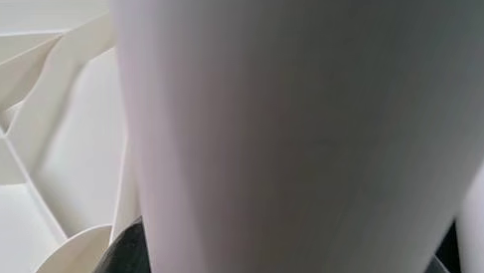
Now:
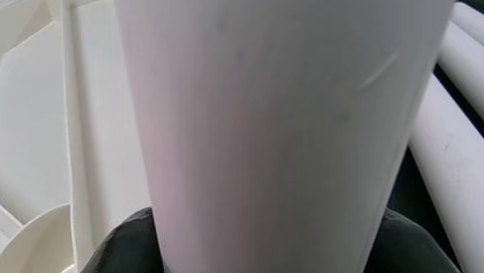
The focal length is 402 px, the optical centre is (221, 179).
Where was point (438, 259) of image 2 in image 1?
on the gripper
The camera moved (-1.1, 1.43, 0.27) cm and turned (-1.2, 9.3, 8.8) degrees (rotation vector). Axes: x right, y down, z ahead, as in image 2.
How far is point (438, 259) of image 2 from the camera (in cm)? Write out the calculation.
Match in image 1: it moves with the camera, so can't triangulate
Estimated depth: about 6.2 cm
